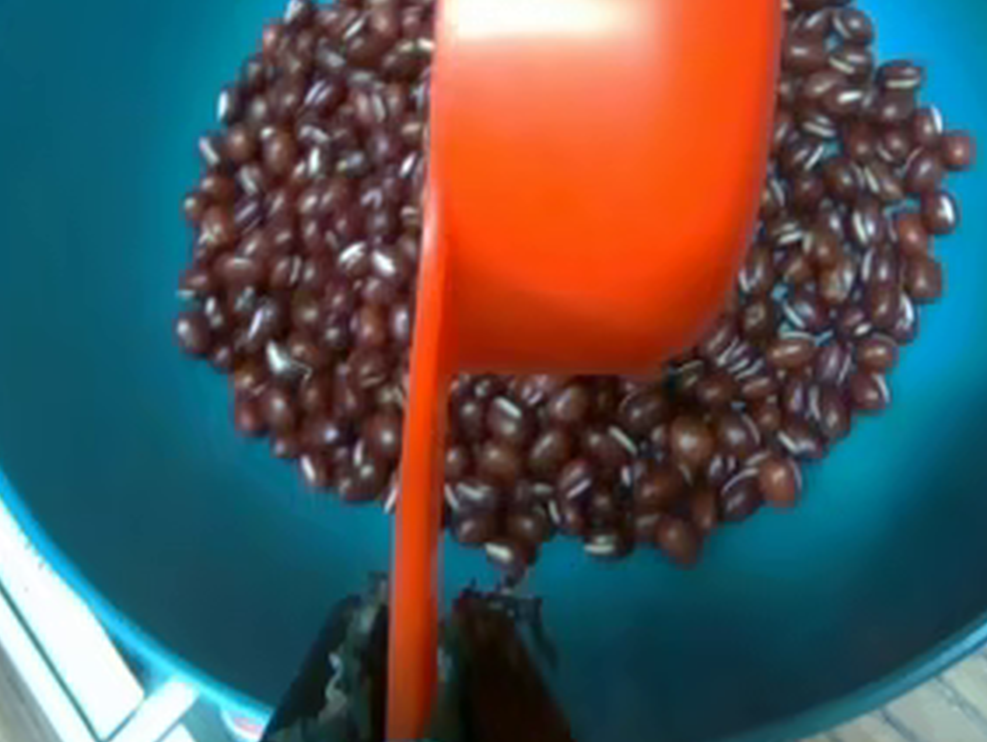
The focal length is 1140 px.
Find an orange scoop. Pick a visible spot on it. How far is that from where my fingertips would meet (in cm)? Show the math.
Where the fingertips would meet: at (446, 660), depth ~ 9.5 cm
Orange scoop: at (610, 5), depth ~ 9.6 cm
Ahead = object depth - fingertip depth = 9.6 - 9.5 = 0.1 cm
Right of the fingertips ~ 1.4 cm
Down from the fingertips ~ -5.5 cm
Straight-line distance = sqrt(ahead**2 + right**2 + down**2) = sqrt(0.1**2 + 1.4**2 + (-5.5)**2) = 5.7 cm
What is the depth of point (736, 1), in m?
0.10
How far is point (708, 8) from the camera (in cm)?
9.7
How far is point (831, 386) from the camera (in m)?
0.17
